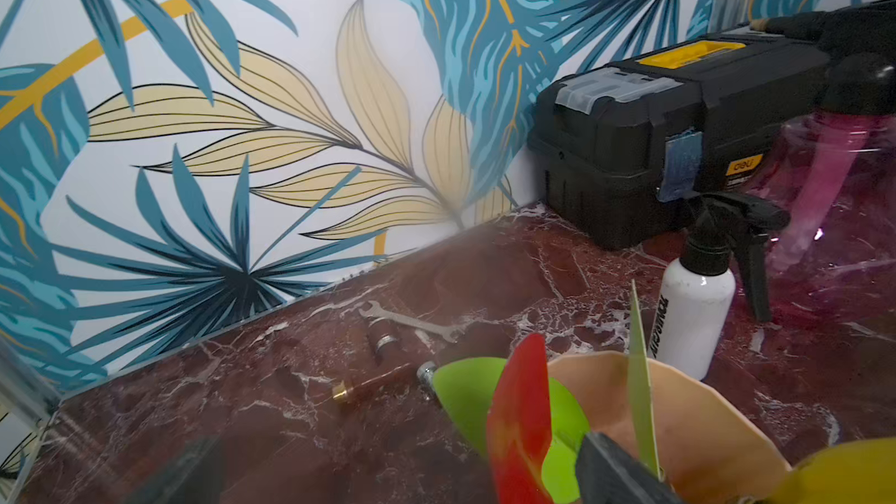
> I want to know how far the white spray bottle @ (692,311) is from the camera. Measure in inches.
approx. 12.2 in
> Where does the white spray bottle @ (692,311) sit laterally compared with the fingertips? Measure in inches.
9.6 in right
